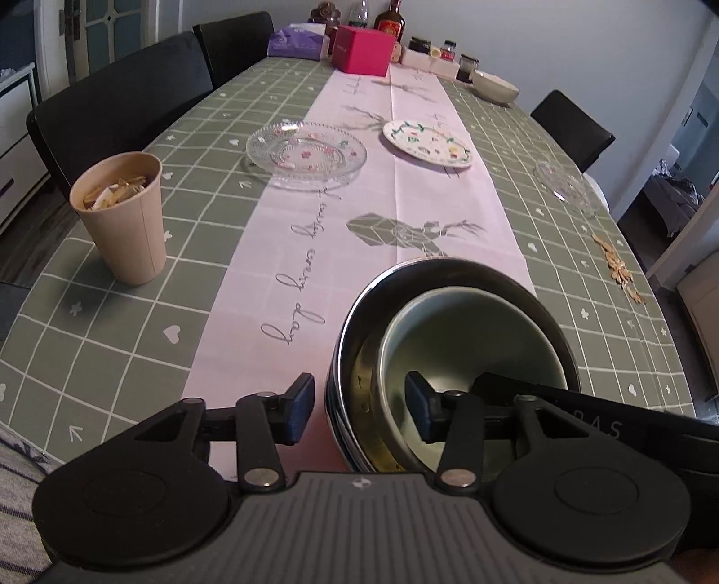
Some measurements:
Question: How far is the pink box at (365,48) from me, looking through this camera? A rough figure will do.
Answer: About 64 cm.

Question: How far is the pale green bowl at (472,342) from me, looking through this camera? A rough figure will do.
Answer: About 17 cm.

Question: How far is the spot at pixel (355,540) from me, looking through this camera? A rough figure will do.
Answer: About 5 cm.

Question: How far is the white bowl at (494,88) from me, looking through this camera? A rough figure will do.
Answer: About 76 cm.

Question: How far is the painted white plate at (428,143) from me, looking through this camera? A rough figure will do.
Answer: About 48 cm.

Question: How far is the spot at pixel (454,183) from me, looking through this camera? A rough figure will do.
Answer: About 43 cm.

